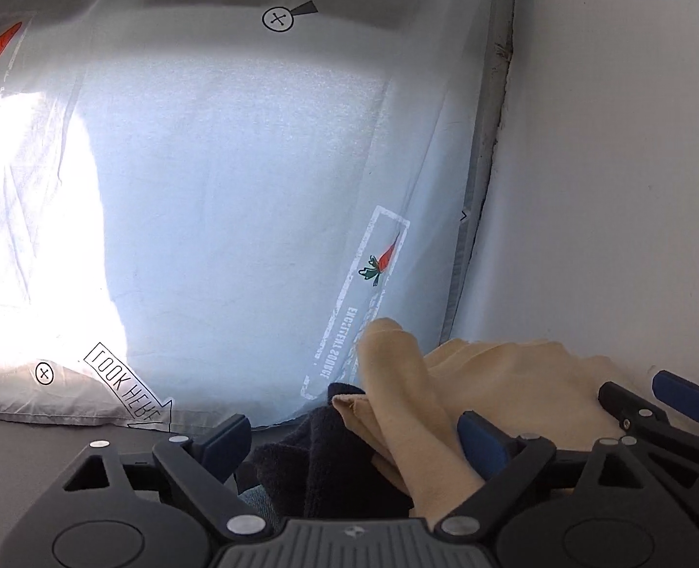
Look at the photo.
the beige garment near (499, 384) depth value (cm):
15.8
the point at (429, 179) observed depth (cm):
34.9
viewer distance to the pale blue sheet near (237, 199) (cm):
31.5
the point at (281, 41)-to-point at (534, 273) depth gap (cm):
5.6
the point at (398, 195) vs the dark navy garment near (324, 461) nearer:
dark navy garment near (324, 461)
